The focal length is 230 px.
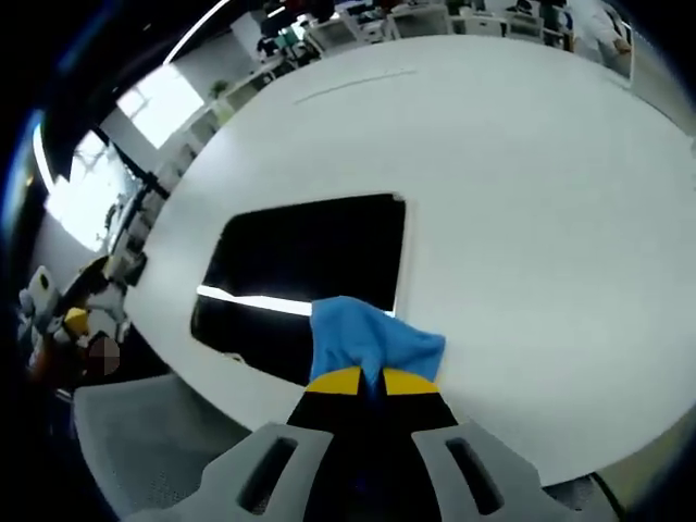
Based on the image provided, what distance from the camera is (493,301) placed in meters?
0.13

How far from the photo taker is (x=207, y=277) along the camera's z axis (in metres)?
0.23

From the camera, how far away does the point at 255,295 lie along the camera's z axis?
0.617ft

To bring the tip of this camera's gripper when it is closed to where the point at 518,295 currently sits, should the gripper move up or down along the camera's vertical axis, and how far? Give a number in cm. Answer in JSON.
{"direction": "up", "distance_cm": 3.6}

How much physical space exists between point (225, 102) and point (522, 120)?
4249mm

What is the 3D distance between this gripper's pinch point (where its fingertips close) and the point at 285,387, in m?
0.08

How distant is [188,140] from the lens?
3.14m

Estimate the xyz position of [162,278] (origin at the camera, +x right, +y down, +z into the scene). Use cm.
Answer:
(-35.2, 2.4, 30.0)

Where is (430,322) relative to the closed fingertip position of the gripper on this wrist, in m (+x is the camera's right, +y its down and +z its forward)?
(0.033, -0.020, 0.008)

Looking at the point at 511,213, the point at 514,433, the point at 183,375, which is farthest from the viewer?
the point at 183,375

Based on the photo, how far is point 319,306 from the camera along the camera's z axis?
0.448 ft

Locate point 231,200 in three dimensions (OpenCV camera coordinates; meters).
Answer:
(-0.193, -0.099, 0.300)

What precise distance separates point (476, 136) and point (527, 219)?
11.6 cm

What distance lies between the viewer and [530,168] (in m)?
0.16

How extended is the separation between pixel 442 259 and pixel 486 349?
6.8cm

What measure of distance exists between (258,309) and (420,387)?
148 millimetres

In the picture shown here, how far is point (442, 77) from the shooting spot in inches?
11.30

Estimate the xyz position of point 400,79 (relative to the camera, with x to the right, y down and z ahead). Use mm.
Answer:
(78, -348, 321)

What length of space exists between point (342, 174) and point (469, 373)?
0.700 ft

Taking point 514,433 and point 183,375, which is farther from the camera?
point 183,375

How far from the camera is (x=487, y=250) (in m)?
0.14

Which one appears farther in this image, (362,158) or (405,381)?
(362,158)

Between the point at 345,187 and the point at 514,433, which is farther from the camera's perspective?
the point at 345,187

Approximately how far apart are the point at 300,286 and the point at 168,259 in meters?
0.35

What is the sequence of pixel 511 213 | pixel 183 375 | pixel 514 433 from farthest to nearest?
pixel 183 375
pixel 511 213
pixel 514 433

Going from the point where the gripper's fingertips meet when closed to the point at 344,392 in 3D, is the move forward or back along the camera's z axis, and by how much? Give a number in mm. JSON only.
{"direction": "back", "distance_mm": 48}

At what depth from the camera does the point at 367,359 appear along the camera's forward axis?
4.11 inches
